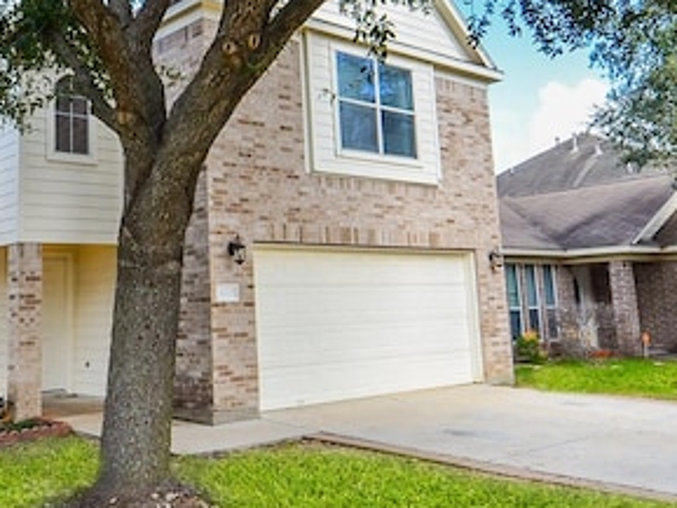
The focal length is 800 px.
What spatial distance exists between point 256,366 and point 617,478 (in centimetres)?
478

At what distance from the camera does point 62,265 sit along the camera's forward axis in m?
13.7

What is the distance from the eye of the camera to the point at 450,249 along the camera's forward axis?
1417 cm

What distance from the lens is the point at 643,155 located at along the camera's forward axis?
57.8 feet

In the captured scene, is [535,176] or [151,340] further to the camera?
[535,176]

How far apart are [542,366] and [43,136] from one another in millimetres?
11783

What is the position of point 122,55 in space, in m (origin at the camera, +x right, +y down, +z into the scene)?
(-1.59, -1.47, 5.72)

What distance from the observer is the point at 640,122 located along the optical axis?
57.6 feet

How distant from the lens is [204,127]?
18.9ft

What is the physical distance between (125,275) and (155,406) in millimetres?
988

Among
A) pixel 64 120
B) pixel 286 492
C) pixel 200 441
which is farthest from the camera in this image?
pixel 64 120

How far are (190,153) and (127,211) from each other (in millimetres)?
667

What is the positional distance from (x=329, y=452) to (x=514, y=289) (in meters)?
11.9

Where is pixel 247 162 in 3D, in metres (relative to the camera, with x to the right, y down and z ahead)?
(-1.27, -1.26, 10.91)

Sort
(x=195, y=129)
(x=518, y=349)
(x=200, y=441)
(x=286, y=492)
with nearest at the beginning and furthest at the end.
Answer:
(x=195, y=129)
(x=286, y=492)
(x=200, y=441)
(x=518, y=349)

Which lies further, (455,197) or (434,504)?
(455,197)

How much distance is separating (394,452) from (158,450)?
3.36m

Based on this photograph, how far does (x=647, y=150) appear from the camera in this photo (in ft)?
57.5

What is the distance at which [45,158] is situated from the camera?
1043 cm

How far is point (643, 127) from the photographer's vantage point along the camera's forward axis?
690 inches

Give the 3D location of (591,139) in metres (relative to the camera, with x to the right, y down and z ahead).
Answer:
(8.26, -3.85, 27.55)

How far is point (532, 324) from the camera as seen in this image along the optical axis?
2000 centimetres

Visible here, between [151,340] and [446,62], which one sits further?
[446,62]
